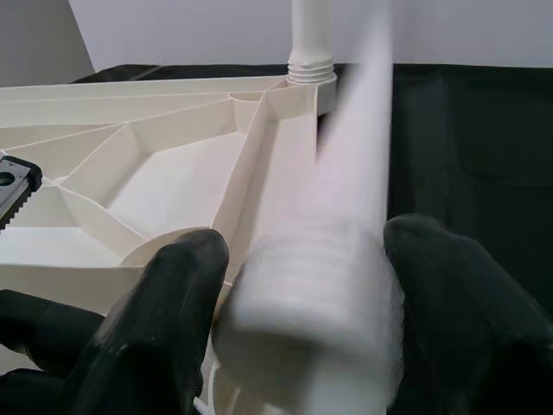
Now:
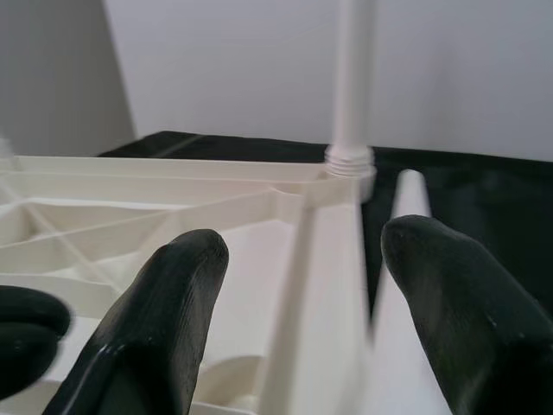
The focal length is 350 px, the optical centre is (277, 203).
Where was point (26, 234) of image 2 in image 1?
out of view
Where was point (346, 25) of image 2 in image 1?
out of view
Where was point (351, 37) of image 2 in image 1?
out of view
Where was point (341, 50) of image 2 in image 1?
out of view
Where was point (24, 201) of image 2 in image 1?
out of view
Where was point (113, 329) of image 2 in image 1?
on the gripper
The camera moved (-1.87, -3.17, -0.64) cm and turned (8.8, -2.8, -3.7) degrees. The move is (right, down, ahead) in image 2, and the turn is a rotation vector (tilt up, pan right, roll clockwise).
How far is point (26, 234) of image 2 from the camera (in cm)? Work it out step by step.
Same point in image 1: out of view, so can't triangulate
Estimated depth ≈ 37.6 cm
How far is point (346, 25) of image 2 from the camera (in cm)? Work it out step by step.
Same point in image 1: out of view, so can't triangulate
Estimated depth ≈ 32.8 cm
